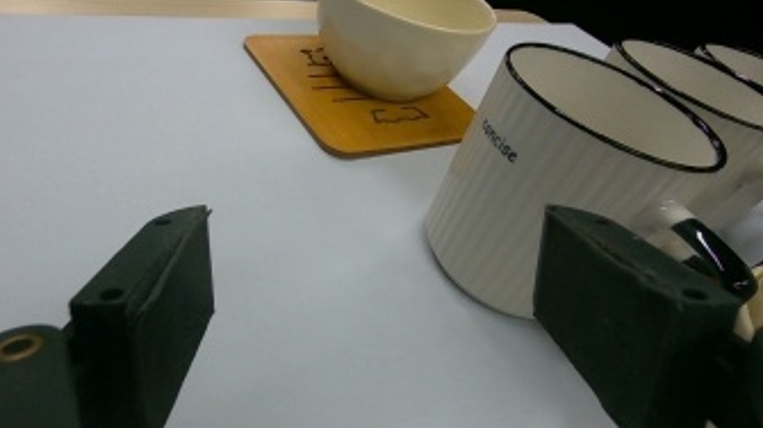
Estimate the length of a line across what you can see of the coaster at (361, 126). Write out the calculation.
True span ≈ 12.5 cm
Edge pixels: (267, 73), (448, 143)
Apparent span = √((448 − 267)² + (143 − 73)²) = 194 px
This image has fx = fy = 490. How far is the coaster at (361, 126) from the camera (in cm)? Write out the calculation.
Depth = focal length × true span ÷ apparent span = 490 × 12.5 ÷ 194 = 31.6 cm
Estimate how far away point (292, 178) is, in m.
0.26
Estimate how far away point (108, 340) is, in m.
0.06
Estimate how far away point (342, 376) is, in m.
0.18
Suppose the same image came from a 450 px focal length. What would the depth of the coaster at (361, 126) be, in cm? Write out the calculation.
Depth = focal length × true span ÷ apparent span = 450 × 12.5 ÷ 194 = 29.0 cm
